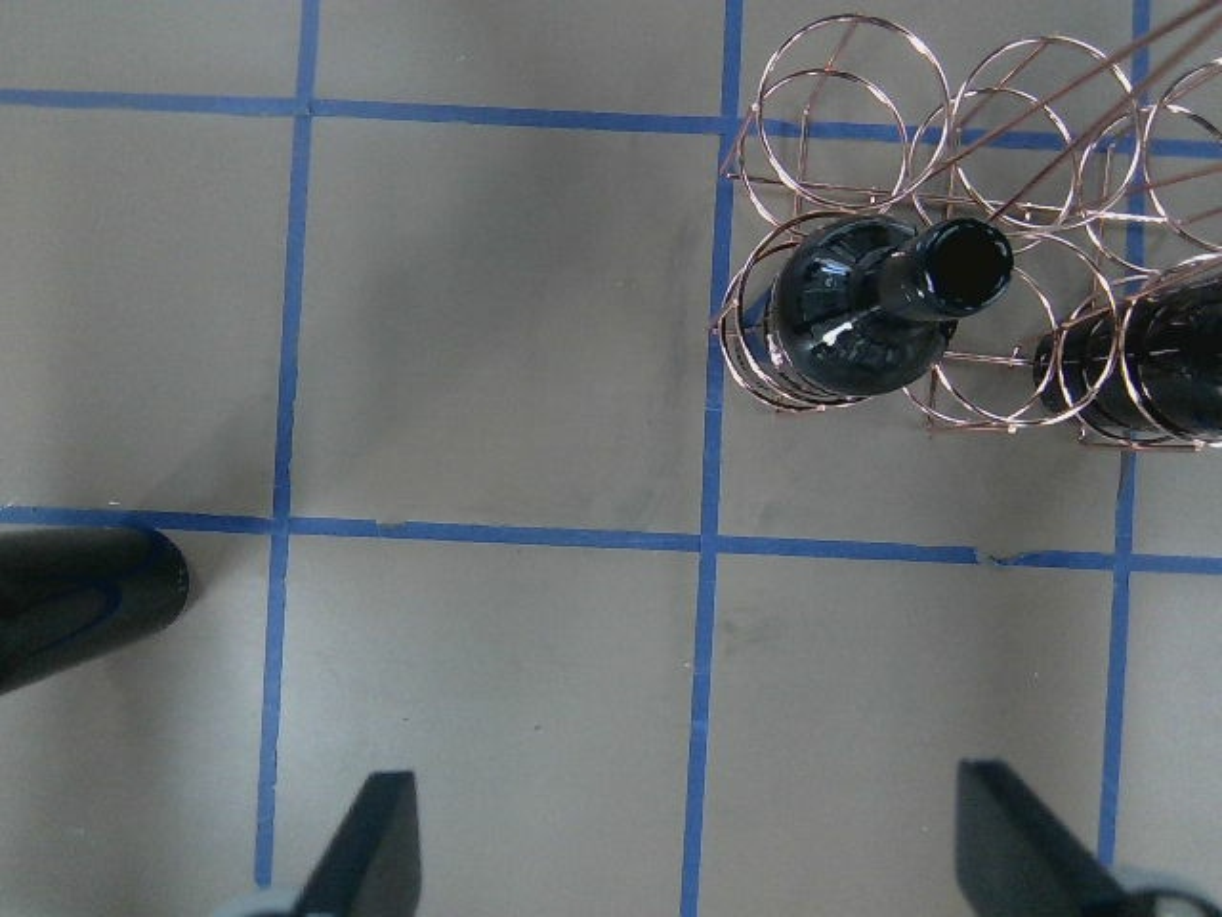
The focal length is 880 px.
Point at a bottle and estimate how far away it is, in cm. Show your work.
Location: (871, 295)
Edges: (890, 218), (890, 390)
Span in pixels = 390 - 218 = 172 px
Physical span: about 6.5 cm
Depth = focal length * physical span / span in pixels = 880 * 6.5 / 172 = 33.3 cm
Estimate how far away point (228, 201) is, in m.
0.503
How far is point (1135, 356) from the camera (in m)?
0.388
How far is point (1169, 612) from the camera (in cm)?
50.5
